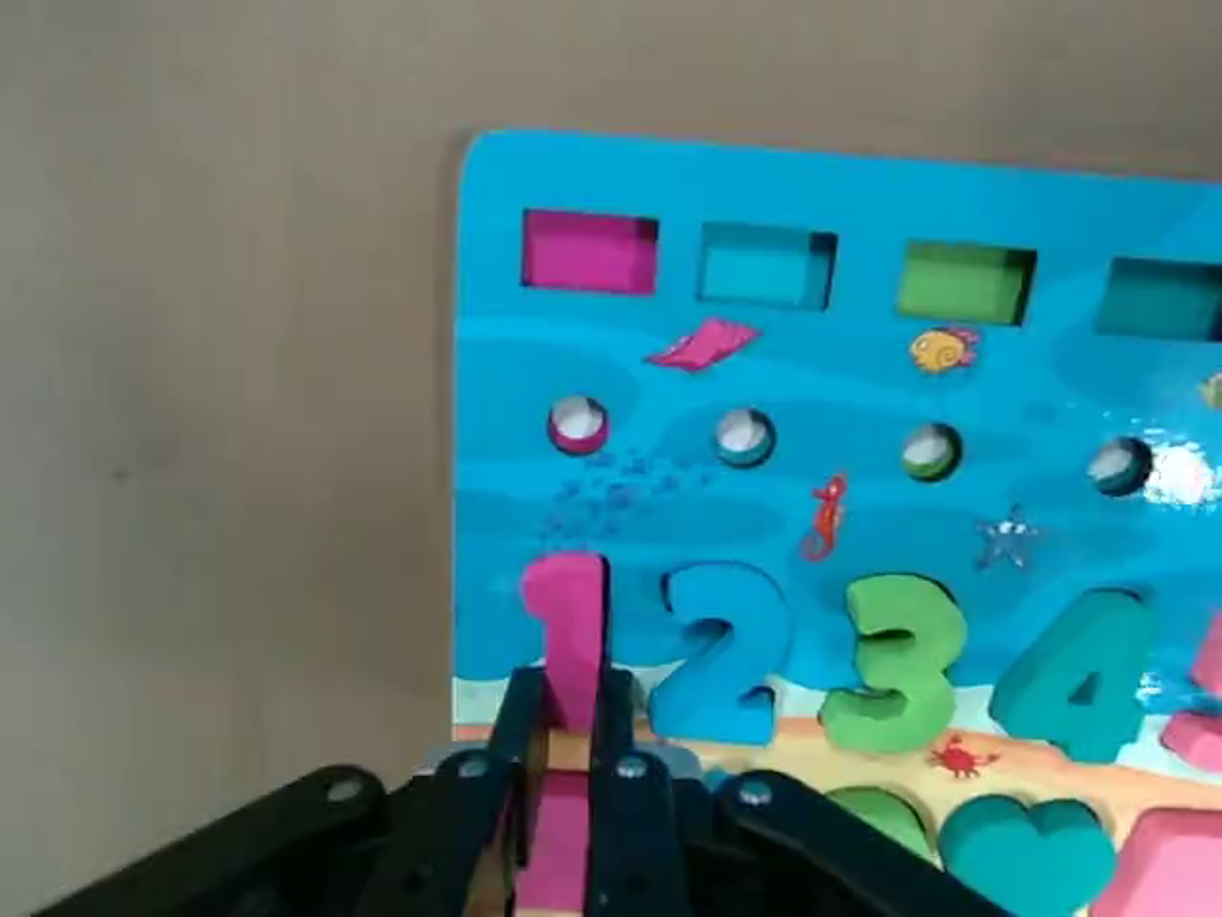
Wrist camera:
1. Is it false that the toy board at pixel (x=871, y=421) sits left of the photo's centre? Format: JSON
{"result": "yes"}
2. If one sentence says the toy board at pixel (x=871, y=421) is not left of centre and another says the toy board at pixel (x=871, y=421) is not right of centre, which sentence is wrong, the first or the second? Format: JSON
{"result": "the second"}
